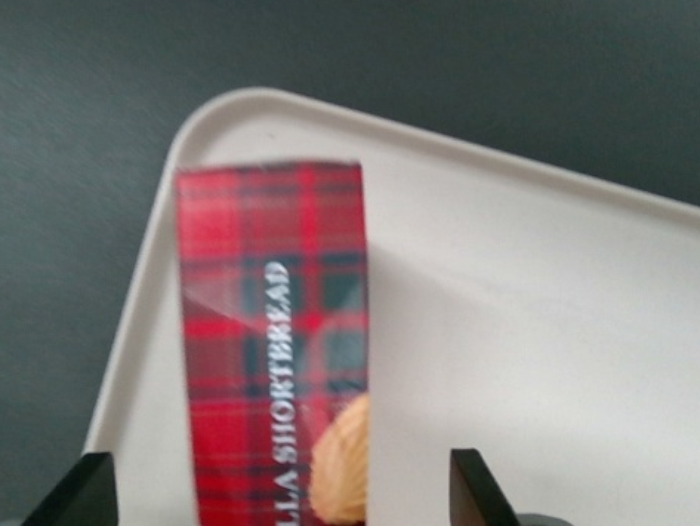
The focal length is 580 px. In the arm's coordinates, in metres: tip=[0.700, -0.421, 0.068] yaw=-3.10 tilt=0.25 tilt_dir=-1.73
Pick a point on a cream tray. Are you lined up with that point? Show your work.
Cream tray: at (585, 350)
Where the gripper would land: (278, 454)
Offset right in the picture: about 0.120 m
Offset up in the picture: about 0.024 m
Picture right, in the arm's axes = (cos(yaw), sin(yaw)) = (cos(-3.10), sin(-3.10)) = (-0.999, -0.042)
Picture up, in the arm's axes = (-sin(yaw), cos(yaw)) = (0.042, -0.999)
Move = offset right * picture right + offset up * picture up = 0.120 * (-0.999, -0.042) + 0.024 * (0.042, -0.999) = (-0.119, -0.029) m
New position = tip + move = (0.700, -0.421) + (-0.119, -0.029) = (0.581, -0.450) m
Distance to move = sqrt((-0.119)^2 + (-0.029)^2) = 0.122 m
Lined up (within 0.02 m)? 0.122 >= 0.02, so no
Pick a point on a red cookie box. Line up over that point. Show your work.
Red cookie box: at (273, 396)
Where the gripper would land: (278, 454)
Offset right in the picture: about 0.001 m
Offset up in the picture: about 0.023 m
Picture right, in the arm's axes = (cos(yaw), sin(yaw)) = (cos(-3.10), sin(-3.10)) = (-0.999, -0.042)
Picture up, in the arm's axes = (-sin(yaw), cos(yaw)) = (0.042, -0.999)
Move = offset right * picture right + offset up * picture up = 0.001 * (-0.999, -0.042) + 0.023 * (0.042, -0.999) = (0.000, -0.023) m
New position = tip + move = (0.700, -0.421) + (0.000, -0.023) = (0.700, -0.444) m
Distance to move = sqrt(0.000^2 + (-0.023)^2) = 0.023 m
Already lined up (within 0.02 m)? 0.023 >= 0.02, so no
